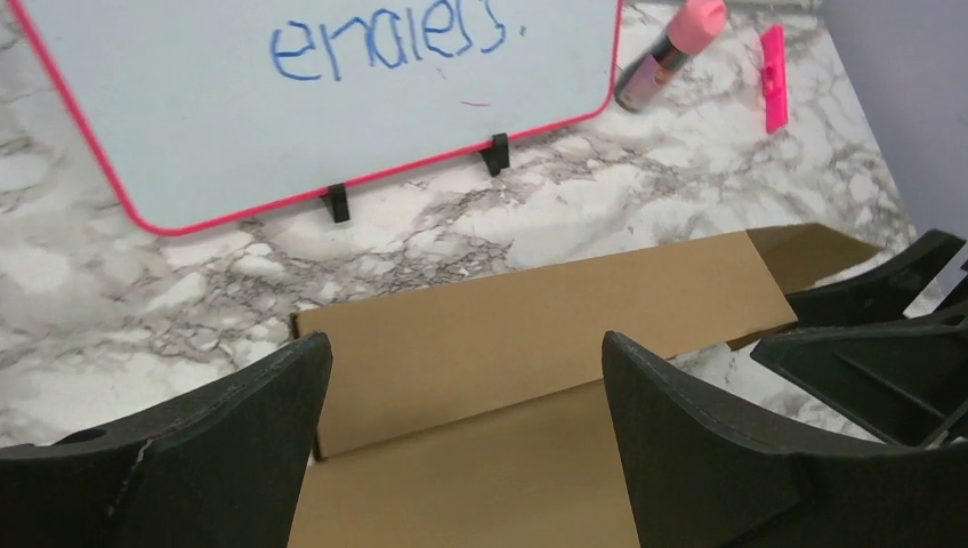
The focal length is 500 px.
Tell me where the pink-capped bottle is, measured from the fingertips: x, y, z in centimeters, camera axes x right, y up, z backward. (19.2, 24.4, -28.5)
